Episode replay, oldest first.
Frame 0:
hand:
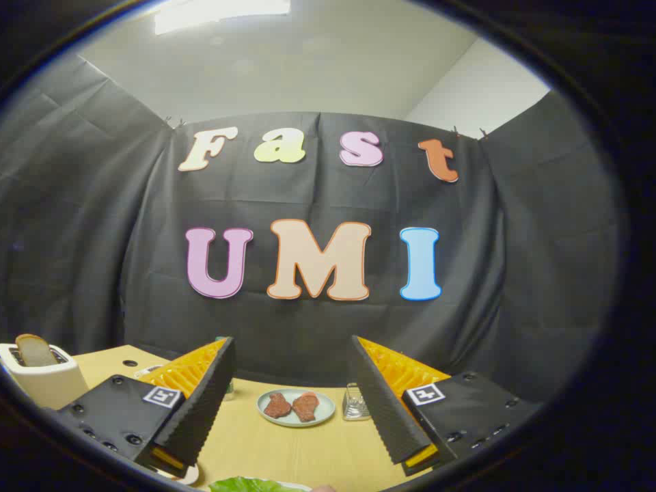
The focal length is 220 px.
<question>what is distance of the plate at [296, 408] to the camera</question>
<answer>About 41.5 cm.</answer>
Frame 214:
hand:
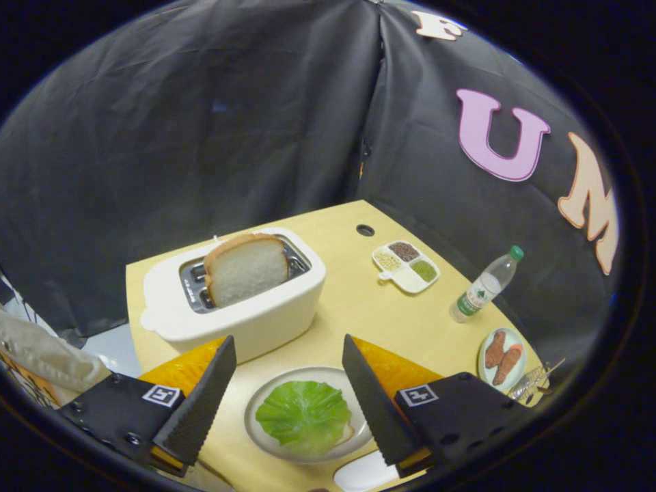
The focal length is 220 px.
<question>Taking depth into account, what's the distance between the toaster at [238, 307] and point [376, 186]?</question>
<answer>About 76.1 cm.</answer>
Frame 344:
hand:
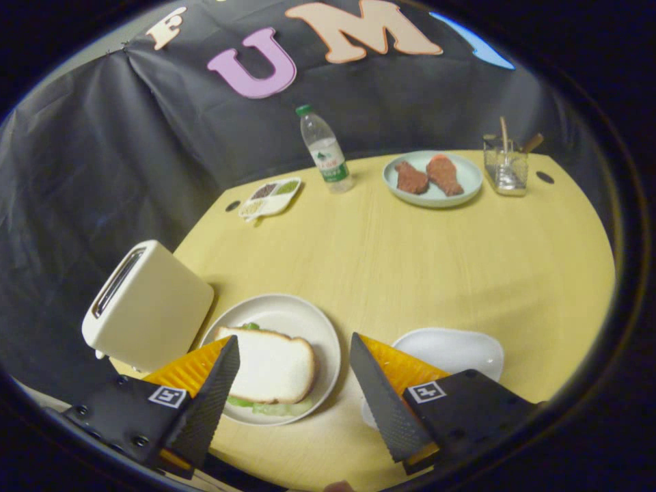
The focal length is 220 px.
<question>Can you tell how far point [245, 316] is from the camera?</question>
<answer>About 29.5 cm.</answer>
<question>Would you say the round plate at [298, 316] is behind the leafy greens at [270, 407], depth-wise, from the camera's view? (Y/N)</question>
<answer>Y.</answer>
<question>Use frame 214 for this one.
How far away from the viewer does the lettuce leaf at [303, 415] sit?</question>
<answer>About 22.1 cm.</answer>
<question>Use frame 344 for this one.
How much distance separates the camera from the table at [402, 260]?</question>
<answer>About 30.8 cm.</answer>
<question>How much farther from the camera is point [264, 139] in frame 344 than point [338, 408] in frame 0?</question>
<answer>23.7 cm.</answer>
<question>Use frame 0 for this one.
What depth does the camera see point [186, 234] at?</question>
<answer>About 78.1 cm.</answer>
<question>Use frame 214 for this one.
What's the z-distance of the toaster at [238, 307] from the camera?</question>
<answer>About 20.0 cm.</answer>
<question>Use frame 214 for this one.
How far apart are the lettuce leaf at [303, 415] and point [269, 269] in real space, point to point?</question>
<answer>About 24.2 cm.</answer>
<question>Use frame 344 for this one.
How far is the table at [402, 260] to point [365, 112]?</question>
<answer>About 52.6 cm.</answer>
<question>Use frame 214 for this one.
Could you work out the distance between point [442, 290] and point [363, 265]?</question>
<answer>About 21.7 cm.</answer>
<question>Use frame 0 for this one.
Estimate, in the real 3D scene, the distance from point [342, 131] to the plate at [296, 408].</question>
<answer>About 121.2 cm.</answer>
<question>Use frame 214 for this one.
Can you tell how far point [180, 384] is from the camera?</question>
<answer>About 6.3 cm.</answer>
